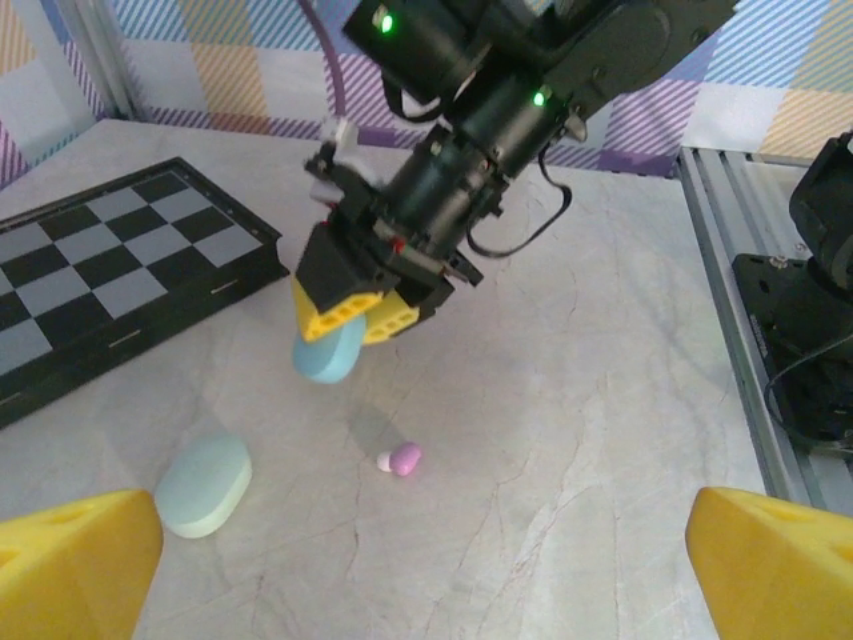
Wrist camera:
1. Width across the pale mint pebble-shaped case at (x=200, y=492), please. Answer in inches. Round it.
Roughly 2 in.
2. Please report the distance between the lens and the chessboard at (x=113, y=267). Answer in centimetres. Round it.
Roughly 39 cm.
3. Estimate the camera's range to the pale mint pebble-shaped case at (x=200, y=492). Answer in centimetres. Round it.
Roughly 29 cm.
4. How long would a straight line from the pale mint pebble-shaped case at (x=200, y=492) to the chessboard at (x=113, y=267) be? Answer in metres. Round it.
Roughly 0.21 m.
